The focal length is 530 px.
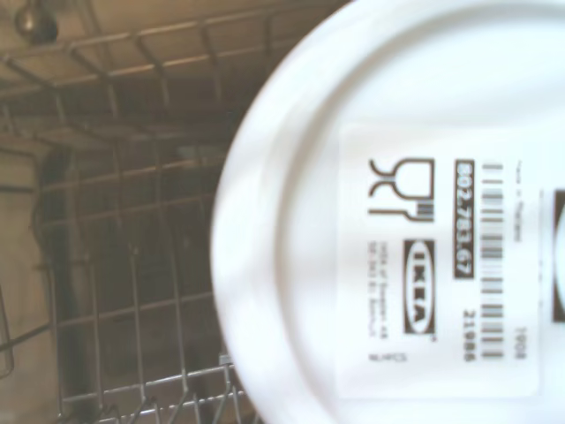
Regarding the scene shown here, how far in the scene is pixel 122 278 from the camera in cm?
40.3

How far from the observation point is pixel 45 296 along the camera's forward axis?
0.40 metres

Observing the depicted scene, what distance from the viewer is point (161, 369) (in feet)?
1.34

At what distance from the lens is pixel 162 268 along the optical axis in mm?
402

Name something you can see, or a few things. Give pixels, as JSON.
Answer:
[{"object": "empty rack wires", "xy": [132, 265]}]

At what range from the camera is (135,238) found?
0.40 m

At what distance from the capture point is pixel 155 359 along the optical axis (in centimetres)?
40.9

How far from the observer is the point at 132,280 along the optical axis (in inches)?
15.87
